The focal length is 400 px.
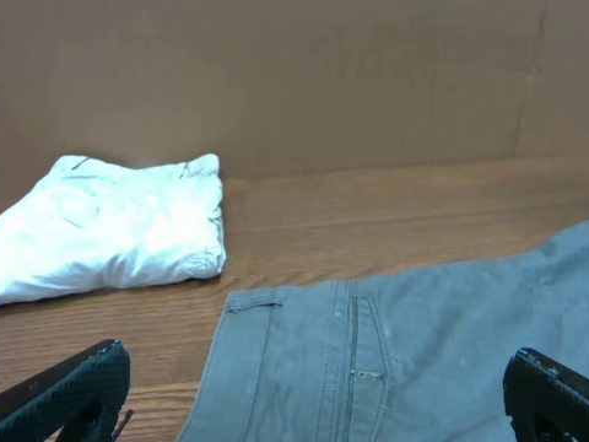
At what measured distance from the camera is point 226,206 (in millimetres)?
545

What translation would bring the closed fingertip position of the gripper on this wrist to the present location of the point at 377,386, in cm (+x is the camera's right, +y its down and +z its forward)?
(5.4, 8.5, 18.7)

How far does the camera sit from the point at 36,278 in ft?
1.261

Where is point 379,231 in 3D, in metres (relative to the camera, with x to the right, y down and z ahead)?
(0.100, 0.012, 0.461)

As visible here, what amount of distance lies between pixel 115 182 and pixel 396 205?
0.377m

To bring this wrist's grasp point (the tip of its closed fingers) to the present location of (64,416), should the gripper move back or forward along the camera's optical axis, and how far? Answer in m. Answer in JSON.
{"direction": "back", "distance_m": 0.020}

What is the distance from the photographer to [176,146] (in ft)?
1.944

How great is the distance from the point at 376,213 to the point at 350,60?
21.0cm

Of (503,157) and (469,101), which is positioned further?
(503,157)

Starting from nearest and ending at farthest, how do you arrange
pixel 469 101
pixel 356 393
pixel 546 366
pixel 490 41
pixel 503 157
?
pixel 546 366, pixel 356 393, pixel 490 41, pixel 469 101, pixel 503 157

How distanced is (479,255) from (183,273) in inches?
11.87

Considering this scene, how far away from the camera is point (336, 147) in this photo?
0.596 meters

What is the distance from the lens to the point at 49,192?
49.2 centimetres

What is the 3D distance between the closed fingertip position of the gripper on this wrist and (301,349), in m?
0.234

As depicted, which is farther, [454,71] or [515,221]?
[454,71]

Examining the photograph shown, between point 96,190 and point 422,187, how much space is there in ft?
1.433

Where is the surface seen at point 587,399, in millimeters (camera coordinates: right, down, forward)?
(51, 31, 65)

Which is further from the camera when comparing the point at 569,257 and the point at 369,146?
the point at 369,146

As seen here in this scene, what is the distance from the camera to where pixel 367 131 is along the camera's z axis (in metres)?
0.584

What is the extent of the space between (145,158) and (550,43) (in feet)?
1.964

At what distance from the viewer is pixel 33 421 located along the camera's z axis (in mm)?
68

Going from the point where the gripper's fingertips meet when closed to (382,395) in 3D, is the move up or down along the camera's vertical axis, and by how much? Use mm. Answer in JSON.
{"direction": "down", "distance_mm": 89}

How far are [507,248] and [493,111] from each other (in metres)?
0.260

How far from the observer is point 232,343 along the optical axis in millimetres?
333

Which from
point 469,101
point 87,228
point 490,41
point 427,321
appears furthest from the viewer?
point 469,101

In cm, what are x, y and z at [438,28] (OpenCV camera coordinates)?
(19.1, -25.4, 51.3)

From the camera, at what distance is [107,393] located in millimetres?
89
